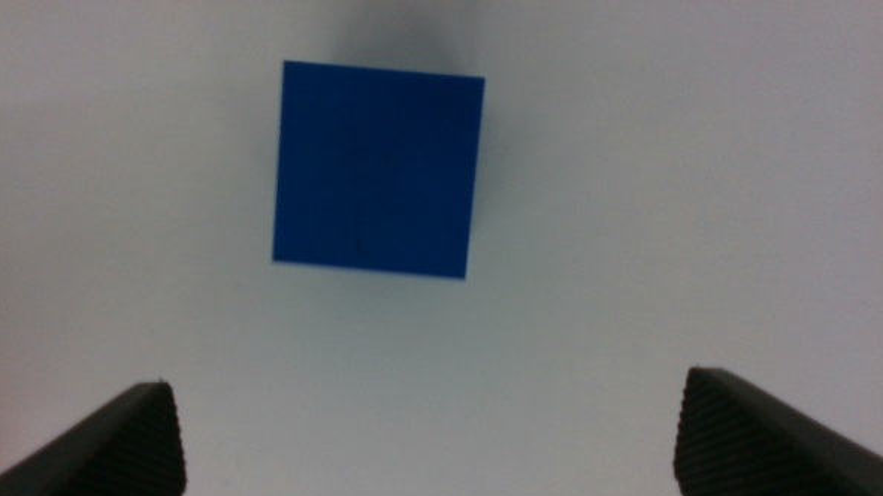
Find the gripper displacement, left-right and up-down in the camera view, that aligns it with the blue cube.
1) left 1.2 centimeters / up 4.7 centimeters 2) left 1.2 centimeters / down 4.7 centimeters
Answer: 1
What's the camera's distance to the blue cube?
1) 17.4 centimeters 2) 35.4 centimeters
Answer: 1
